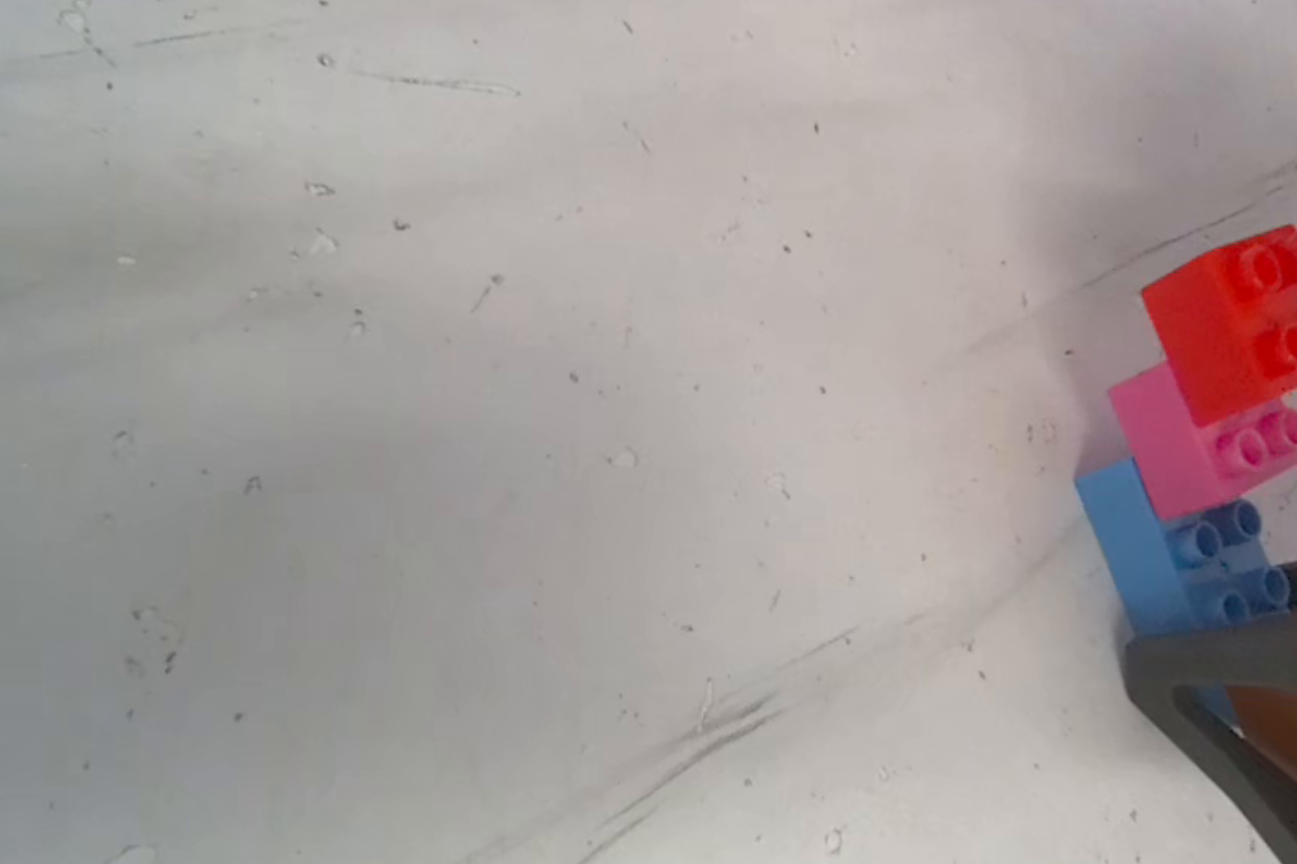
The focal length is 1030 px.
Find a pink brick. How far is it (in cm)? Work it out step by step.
Pixel: (1207, 464)
Edge pixels: (1135, 456), (1278, 400)
Apparent span = √((1278 − 1135)² + (456 − 400)²) = 154 px
True span ≈ 3.3 cm
Distance = focal length × true span / apparent span = 1030 × 3.3 / 154 = 22.1 cm
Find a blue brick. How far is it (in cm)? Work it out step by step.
Pixel: (1197, 573)
Edge pixels: (1112, 571), (1258, 513)
Apparent span = √((1258 − 1112)² + (571 − 513)²) = 157 px
True span ≈ 3.8 cm
Distance = focal length × true span / apparent span = 1030 × 3.8 / 157 = 24.9 cm
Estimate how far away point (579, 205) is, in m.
0.22
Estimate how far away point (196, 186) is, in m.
0.19
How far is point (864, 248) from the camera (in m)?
0.25
